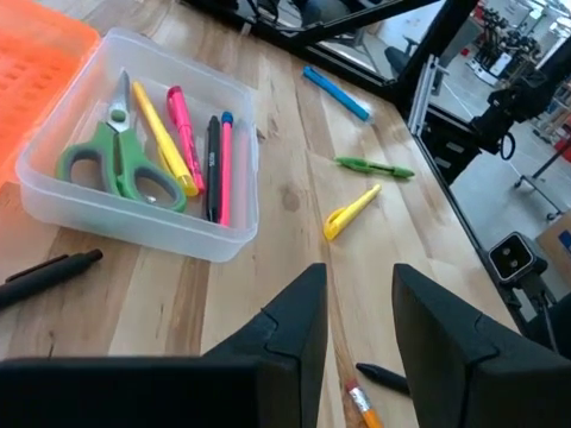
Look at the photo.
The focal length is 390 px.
Looking across the image horizontally, which side of the yellow marker at column 163, row 134 are the gripper fingers on?
Options: left | right
right
are the fingers sitting to the left of the pink marker at column 186, row 126?
Options: No | Yes
No
Sideways direction to move the gripper toward the green-handled scissors?
Options: left | right
left
up or down in the image to move the gripper away from the pink marker at column 186, row 126?
Options: up | down
down
